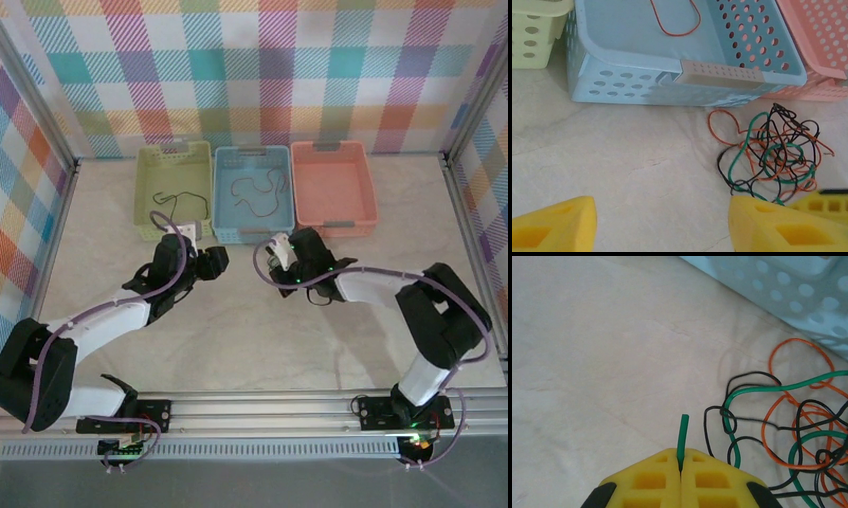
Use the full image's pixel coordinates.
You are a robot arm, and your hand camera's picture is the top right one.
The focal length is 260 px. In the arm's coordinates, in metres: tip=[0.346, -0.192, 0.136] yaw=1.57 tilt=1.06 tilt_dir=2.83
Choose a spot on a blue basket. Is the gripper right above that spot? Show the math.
Blue basket: pixel (651, 86)
Where the gripper would land: (582, 236)
Gap right in the picture: about 0.027 m
Gap up in the picture: about 0.103 m
Picture right, in the arm's axes = (cos(yaw), sin(yaw)) = (cos(1.57), sin(1.57)) = (0.001, 1.000)
Picture up, in the arm's axes = (-sin(yaw), cos(yaw)) = (-1.000, 0.001)
Move = gap right * picture right + gap up * picture up = 0.027 * (0.001, 1.000) + 0.103 * (-1.000, 0.001) = (-0.103, 0.027) m
New position = tip + move = (0.346, -0.192) + (-0.103, 0.027) = (0.243, -0.165) m
Distance to move = sqrt((-0.103)^2 + 0.027^2) = 0.106 m
Lined up (within 0.02 m)? 0.106 >= 0.02, so no
